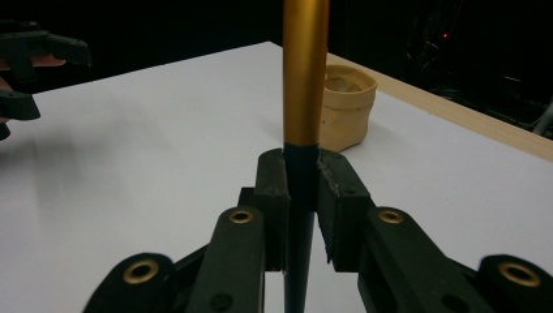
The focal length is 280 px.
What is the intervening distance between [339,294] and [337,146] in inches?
6.31

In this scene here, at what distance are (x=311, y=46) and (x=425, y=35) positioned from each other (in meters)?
1.945

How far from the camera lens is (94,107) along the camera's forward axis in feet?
1.371

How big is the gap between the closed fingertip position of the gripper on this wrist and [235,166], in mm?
205

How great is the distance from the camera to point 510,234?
0.236 m

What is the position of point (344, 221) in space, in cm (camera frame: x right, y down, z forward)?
(1.8, 1.6, 7.3)

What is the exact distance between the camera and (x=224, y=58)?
0.569 meters

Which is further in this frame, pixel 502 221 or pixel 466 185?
pixel 466 185

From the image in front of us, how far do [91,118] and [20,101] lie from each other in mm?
188

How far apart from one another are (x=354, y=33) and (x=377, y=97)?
114.0cm

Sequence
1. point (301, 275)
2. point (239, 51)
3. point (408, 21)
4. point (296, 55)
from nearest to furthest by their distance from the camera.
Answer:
point (296, 55) → point (301, 275) → point (239, 51) → point (408, 21)

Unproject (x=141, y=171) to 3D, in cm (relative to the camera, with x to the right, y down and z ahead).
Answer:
(-14.5, 1.6, 30.6)

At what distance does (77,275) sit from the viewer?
21.3 centimetres

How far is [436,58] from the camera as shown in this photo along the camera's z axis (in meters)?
1.742

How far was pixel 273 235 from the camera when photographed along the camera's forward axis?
2.82 inches

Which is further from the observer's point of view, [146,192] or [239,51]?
[239,51]

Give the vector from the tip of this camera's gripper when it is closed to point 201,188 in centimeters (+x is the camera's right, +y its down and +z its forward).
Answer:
(-8.3, 2.3, 17.3)

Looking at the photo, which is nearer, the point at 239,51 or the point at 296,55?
the point at 296,55

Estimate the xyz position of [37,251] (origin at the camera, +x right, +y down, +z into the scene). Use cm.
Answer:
(-19.5, 7.7, 23.0)

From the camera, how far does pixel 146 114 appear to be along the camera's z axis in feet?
1.316

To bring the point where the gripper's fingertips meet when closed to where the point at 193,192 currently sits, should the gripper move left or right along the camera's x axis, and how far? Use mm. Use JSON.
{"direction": "left", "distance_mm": 90}

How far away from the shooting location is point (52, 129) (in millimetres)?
371

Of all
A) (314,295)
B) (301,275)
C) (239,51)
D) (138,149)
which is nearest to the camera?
(301,275)

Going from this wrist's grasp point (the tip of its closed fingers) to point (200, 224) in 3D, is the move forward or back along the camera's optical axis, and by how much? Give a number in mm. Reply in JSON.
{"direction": "forward", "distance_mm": 137}

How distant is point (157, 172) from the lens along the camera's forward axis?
0.999 feet

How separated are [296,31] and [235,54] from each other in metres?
0.555

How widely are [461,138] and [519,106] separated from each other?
1599 mm
